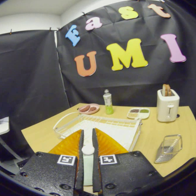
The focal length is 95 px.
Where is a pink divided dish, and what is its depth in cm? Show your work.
Pixel: (88, 108)
Endpoints: (78, 110), (99, 108)
Span in pixels = √((99 − 78)² + (110 − 108)²) = 21 px
Actual span ≈ 19.6 cm
Depth = focal length × actual span / span in pixels = 95 × 19.6 / 21 = 88.7 cm
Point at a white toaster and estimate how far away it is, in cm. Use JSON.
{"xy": [168, 105], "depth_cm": 36.5}
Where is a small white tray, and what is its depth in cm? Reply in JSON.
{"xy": [138, 113], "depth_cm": 61.3}
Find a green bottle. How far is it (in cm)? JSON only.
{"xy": [108, 102], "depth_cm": 68.9}
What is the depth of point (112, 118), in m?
0.499
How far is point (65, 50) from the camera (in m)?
1.134
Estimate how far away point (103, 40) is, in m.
0.821
